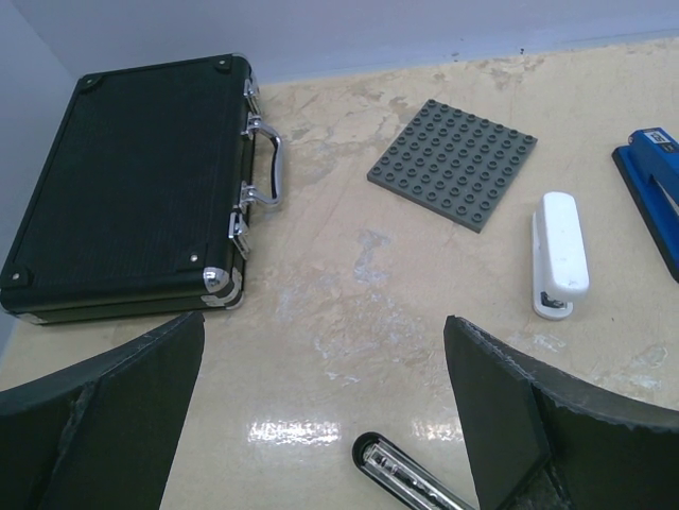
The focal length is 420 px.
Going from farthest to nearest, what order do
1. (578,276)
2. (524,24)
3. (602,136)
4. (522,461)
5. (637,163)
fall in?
(524,24), (602,136), (637,163), (578,276), (522,461)

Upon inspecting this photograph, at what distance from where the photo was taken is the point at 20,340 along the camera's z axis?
38.8 centimetres

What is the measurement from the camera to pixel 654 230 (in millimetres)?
359

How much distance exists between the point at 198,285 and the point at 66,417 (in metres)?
0.26

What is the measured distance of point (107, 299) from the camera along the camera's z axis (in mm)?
339

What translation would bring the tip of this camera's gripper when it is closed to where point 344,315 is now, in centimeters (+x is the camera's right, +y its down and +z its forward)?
(0.6, 2.5, 21.3)

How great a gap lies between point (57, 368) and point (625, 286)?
1.646 ft

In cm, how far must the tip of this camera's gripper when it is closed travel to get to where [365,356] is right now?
20.3

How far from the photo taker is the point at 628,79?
0.46 meters

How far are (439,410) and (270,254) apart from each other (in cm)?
20.7

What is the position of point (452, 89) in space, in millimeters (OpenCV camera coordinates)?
(124, -197, 482)

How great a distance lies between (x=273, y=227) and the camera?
41.6cm

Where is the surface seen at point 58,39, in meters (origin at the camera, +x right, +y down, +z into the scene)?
(-0.360, -0.274, 0.513)

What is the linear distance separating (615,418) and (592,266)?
33.8cm

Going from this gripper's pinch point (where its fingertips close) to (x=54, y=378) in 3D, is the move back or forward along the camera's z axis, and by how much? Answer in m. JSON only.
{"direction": "back", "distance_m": 0.062}

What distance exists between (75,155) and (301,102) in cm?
25.1

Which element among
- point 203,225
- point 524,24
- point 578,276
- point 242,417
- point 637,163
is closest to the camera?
point 578,276

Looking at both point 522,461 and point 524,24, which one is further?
point 524,24

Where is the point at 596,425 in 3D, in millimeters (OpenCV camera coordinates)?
(38, 25, 62)

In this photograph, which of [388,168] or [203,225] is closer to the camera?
[203,225]

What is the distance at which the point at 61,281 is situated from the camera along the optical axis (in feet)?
1.12

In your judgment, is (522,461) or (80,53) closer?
(522,461)

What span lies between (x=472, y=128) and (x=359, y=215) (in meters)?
0.16

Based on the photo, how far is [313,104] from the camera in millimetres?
498

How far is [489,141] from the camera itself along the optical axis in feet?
1.39

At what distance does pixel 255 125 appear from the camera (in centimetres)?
43.4

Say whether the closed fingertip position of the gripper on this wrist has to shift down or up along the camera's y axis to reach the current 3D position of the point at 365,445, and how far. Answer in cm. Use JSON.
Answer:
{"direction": "down", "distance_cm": 10.6}
